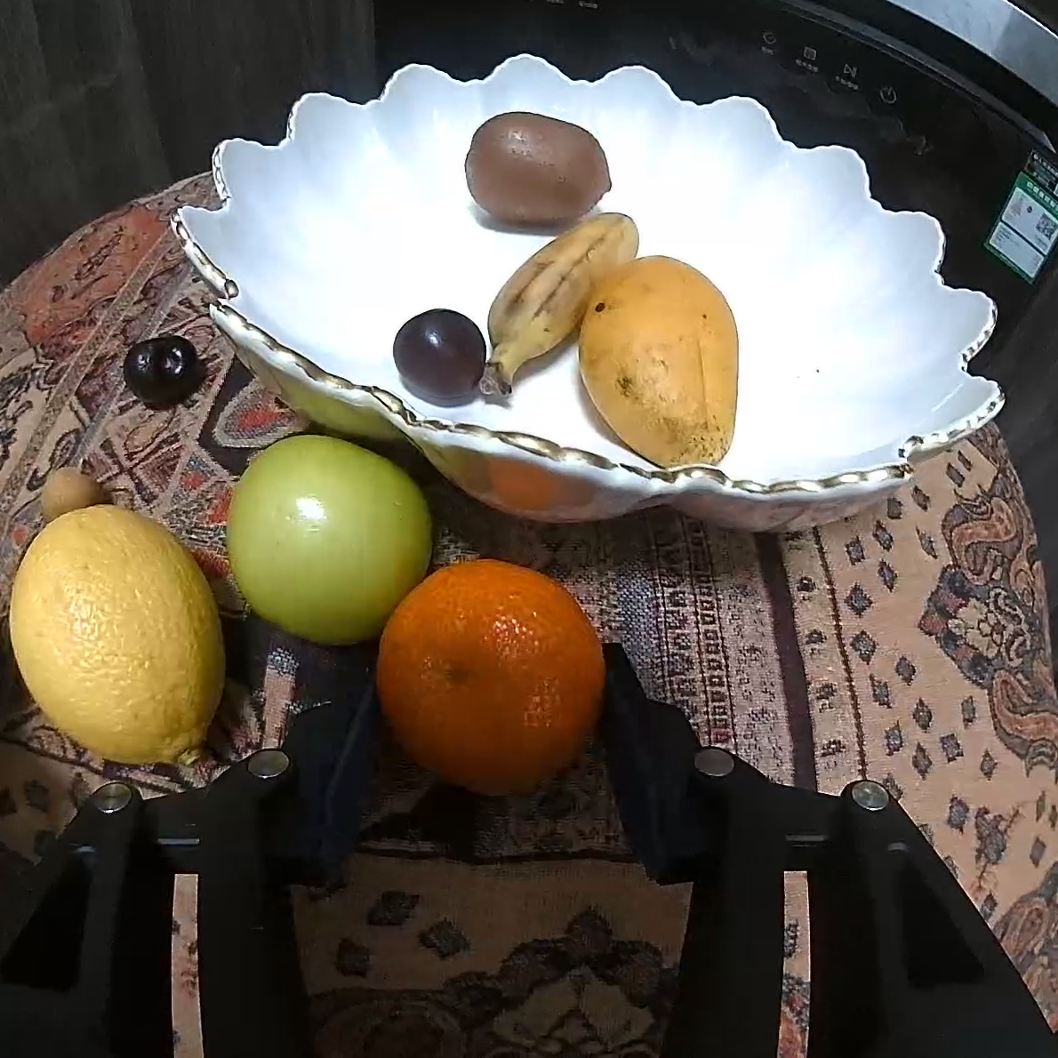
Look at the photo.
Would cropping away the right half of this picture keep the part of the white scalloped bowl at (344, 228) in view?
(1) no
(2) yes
2

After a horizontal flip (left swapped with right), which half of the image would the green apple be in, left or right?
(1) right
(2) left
1

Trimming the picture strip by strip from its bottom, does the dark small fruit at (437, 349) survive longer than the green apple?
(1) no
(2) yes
2

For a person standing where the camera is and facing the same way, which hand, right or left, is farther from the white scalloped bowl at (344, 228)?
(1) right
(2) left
1

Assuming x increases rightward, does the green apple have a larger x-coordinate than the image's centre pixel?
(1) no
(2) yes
1

